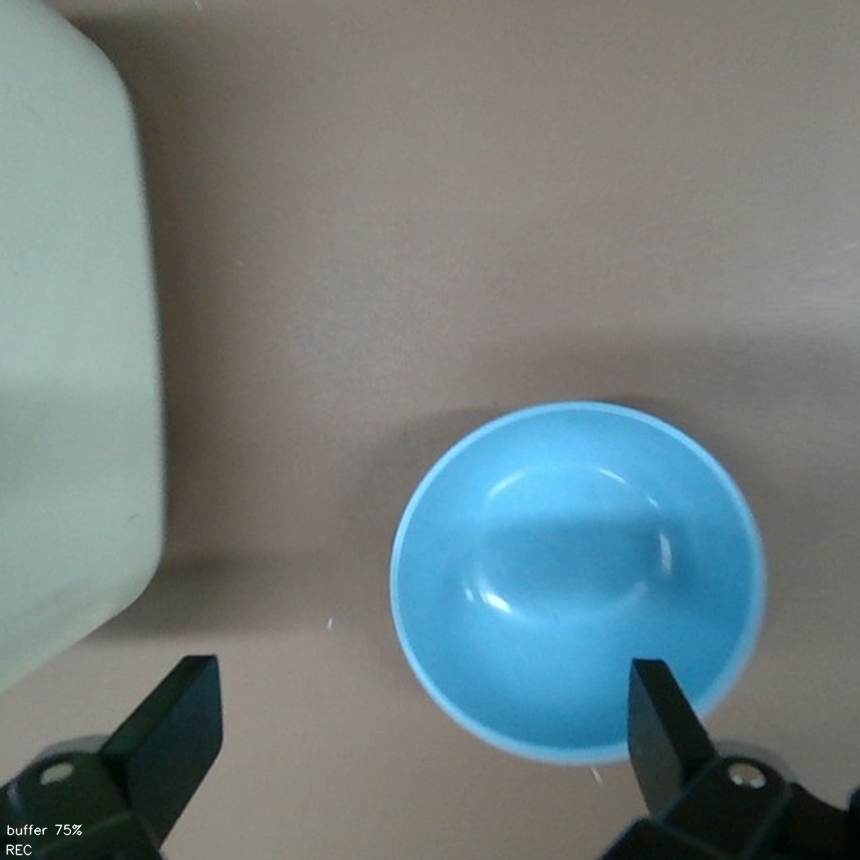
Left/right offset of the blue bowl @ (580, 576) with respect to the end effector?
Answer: Right 5.7 cm
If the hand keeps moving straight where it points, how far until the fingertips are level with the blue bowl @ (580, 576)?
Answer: 12.9 cm
